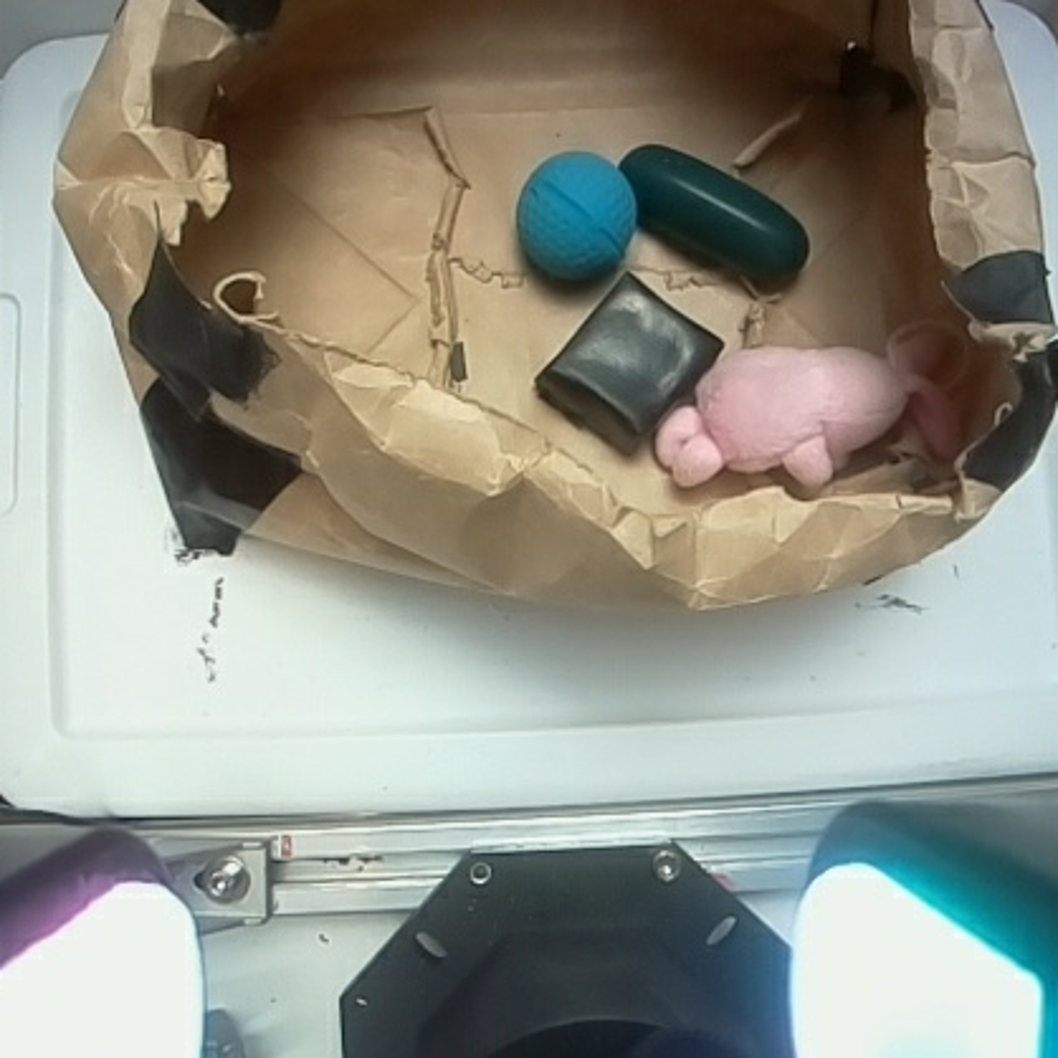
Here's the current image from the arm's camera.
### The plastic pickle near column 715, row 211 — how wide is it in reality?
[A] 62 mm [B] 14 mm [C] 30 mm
[C]

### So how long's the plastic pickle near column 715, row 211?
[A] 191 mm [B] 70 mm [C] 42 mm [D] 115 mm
[B]

